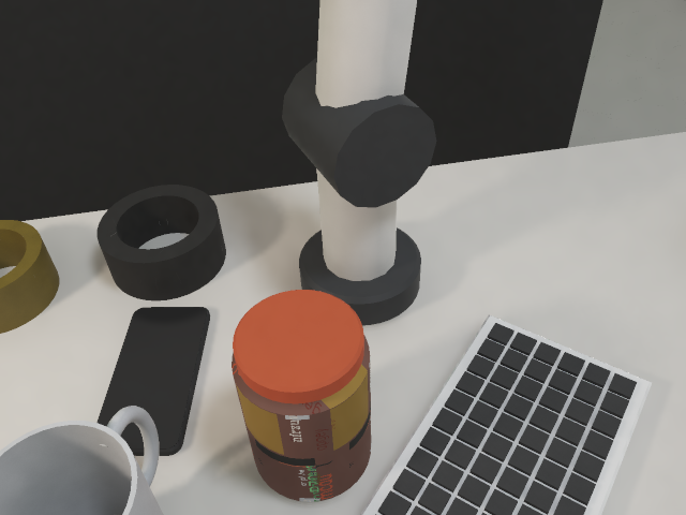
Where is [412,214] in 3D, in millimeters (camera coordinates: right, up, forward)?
(70, 44, 664)

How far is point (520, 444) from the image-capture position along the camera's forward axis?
18.03 inches

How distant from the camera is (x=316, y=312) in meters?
0.398

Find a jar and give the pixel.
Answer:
(304, 393)

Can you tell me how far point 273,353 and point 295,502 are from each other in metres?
0.133

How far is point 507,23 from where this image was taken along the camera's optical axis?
0.979 meters

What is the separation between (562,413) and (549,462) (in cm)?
4.4

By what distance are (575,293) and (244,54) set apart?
59.8 cm

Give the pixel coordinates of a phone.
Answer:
(159, 372)

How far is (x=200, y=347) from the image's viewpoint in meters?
0.539

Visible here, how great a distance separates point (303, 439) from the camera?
1.266ft

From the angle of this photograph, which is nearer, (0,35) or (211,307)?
(211,307)

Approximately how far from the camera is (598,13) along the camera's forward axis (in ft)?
3.262

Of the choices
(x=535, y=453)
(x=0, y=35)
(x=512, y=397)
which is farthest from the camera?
(x=0, y=35)

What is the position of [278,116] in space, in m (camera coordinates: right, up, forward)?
(-0.102, 0.221, 1.019)

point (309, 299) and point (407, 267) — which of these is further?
point (407, 267)

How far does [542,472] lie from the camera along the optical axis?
43.9 centimetres

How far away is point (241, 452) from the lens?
18.73 inches

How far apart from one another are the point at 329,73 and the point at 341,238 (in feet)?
0.457
